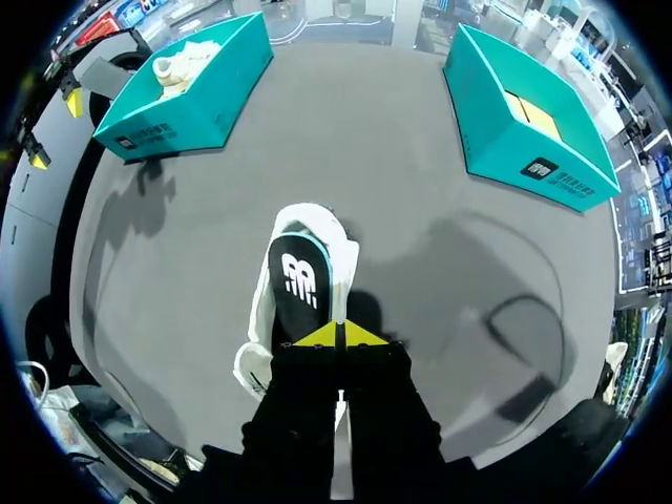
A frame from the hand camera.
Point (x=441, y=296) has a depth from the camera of 26.5 centimeters.
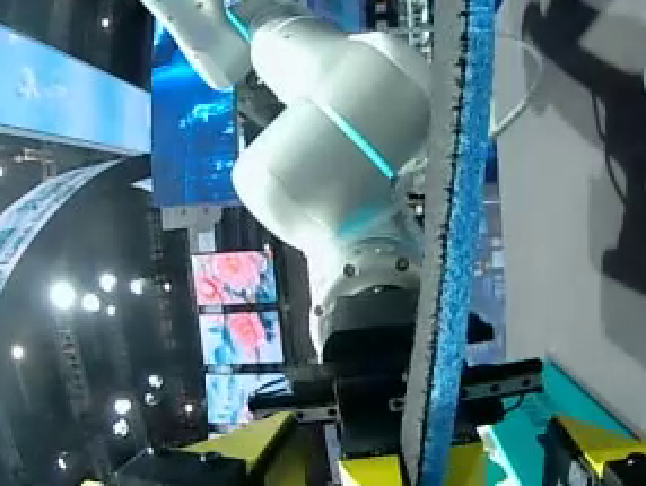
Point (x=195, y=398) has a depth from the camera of 617.2 centimeters.
